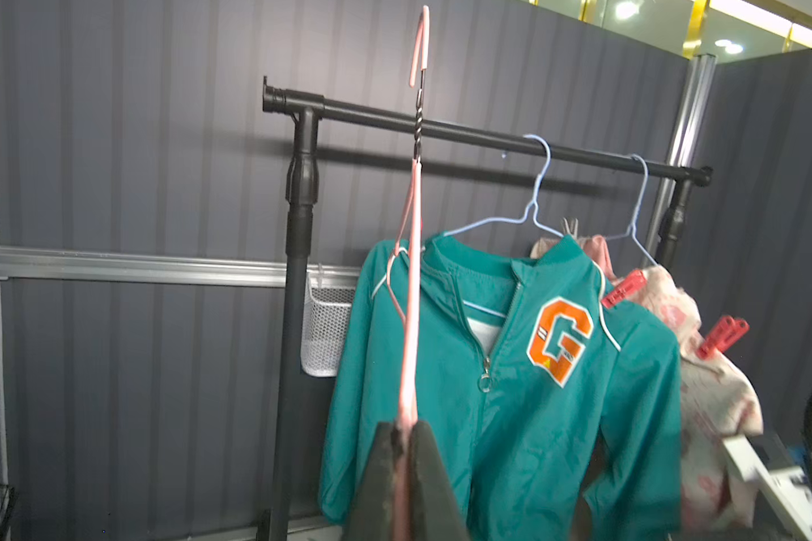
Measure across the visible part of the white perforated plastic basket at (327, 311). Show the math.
True size ≈ 14.0 cm
Edges: (311, 375), (331, 282)
Apparent size = √((331 − 311)² + (375 − 282)²) = 95 px
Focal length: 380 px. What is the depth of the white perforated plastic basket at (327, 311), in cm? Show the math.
Depth = focal length × true size ÷ apparent size = 380 × 14.0 ÷ 95 = 56.0 cm
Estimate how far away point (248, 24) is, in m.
0.539
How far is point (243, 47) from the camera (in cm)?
54.3
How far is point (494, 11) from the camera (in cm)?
64.8
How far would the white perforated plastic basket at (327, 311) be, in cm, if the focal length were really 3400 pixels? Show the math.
Depth = focal length × true size ÷ apparent size = 3400 × 14.0 ÷ 95 = 501.1 cm
